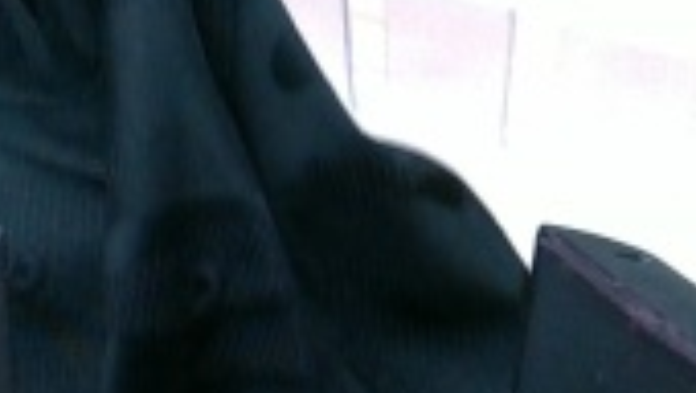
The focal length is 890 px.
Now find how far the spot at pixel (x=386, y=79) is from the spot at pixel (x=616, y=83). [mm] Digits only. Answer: 52
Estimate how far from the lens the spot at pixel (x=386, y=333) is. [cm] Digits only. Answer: 15.4
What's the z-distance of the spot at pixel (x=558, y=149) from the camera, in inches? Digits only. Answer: 8.5
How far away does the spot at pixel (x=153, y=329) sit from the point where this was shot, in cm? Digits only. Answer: 12.5
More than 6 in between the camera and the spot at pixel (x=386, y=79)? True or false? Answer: True.
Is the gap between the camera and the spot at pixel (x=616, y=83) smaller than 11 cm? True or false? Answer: False.
